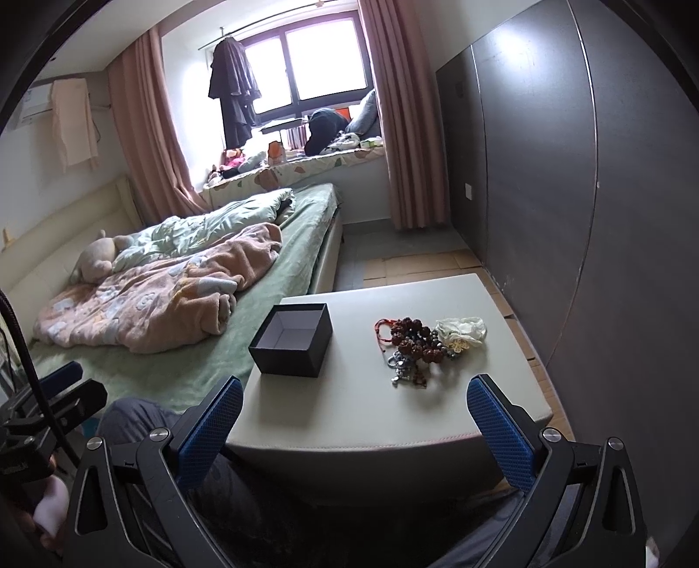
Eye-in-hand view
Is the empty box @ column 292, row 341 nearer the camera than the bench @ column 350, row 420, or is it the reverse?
The bench.
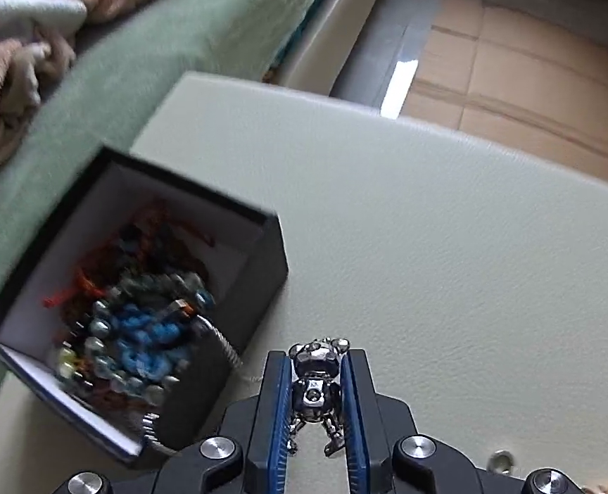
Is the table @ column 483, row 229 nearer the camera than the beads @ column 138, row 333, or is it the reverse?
The beads.
